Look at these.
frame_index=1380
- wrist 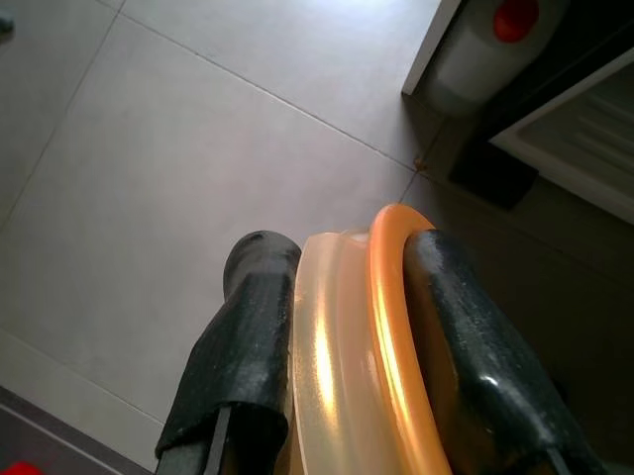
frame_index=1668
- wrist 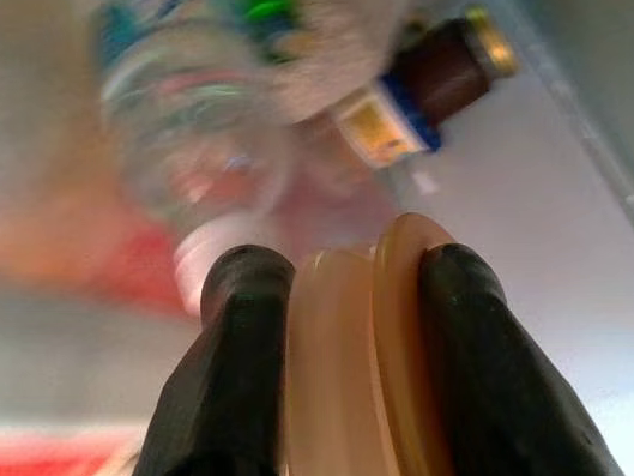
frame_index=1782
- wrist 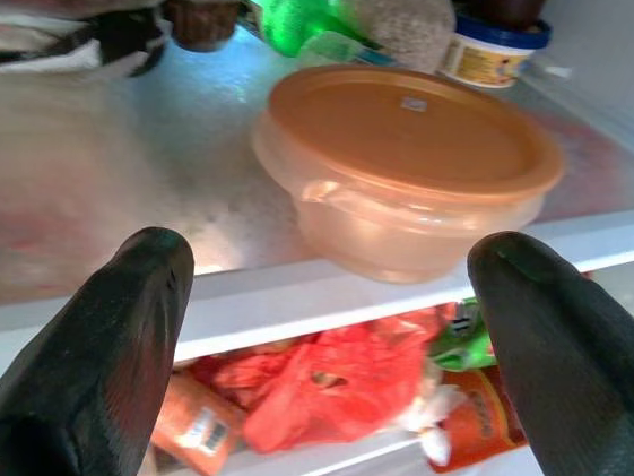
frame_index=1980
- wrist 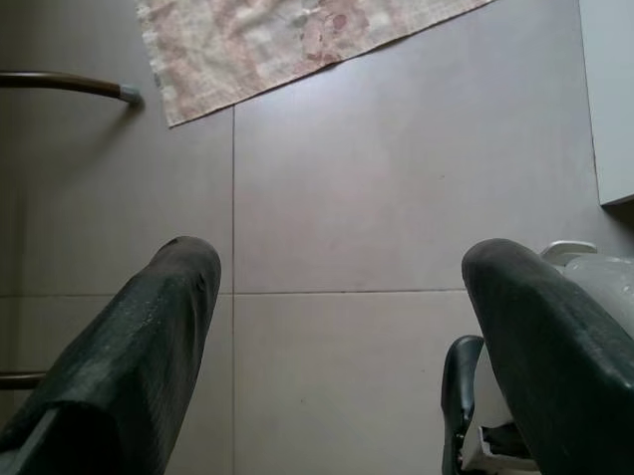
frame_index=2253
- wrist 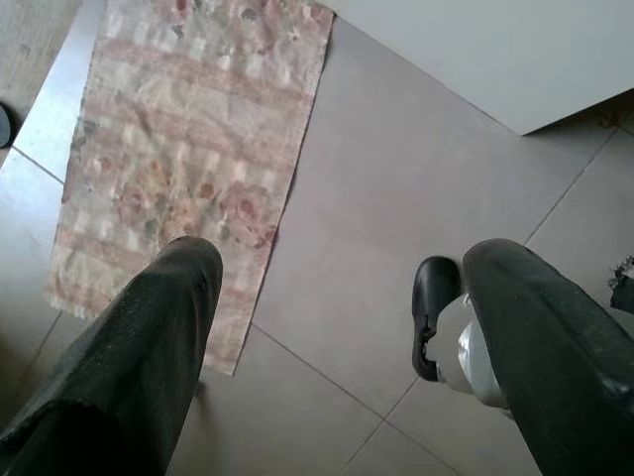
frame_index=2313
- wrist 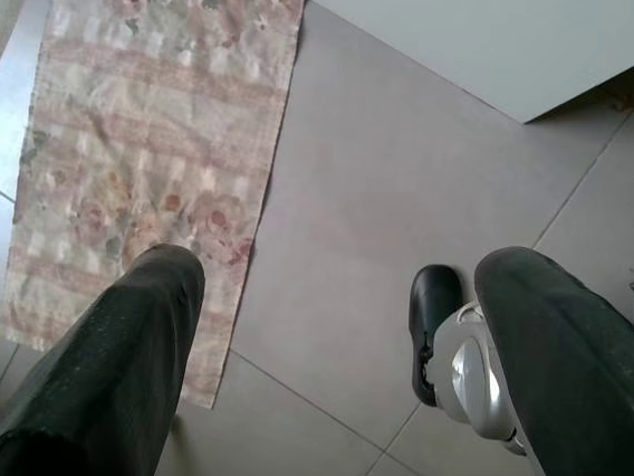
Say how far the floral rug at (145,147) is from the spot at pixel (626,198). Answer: 66.2 centimeters
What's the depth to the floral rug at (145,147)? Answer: 66.0 centimeters
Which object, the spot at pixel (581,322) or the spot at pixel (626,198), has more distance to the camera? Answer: The spot at pixel (626,198)
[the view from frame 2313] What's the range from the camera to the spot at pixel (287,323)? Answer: 66.0 centimeters
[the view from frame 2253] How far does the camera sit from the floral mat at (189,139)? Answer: 65.5 centimeters
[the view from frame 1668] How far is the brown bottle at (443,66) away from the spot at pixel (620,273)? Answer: 21.6 centimeters
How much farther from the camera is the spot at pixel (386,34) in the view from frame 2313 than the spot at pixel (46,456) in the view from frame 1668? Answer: 32.1 centimeters
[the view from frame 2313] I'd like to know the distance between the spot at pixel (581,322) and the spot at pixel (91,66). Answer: 74.6 centimeters
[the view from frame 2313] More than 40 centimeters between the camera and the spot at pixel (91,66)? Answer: Yes
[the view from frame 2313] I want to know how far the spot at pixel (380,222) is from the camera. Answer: 63.2 centimeters
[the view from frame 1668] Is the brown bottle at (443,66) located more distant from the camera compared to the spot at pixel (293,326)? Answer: Yes
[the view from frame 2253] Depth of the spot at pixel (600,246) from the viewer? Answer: 60.2 centimeters
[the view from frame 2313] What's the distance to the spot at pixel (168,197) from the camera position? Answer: 66.2 centimeters
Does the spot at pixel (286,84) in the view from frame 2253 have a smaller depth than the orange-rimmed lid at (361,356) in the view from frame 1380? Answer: No
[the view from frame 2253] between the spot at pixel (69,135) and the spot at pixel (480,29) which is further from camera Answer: The spot at pixel (69,135)
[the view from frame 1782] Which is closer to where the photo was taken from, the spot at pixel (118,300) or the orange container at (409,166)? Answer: The spot at pixel (118,300)
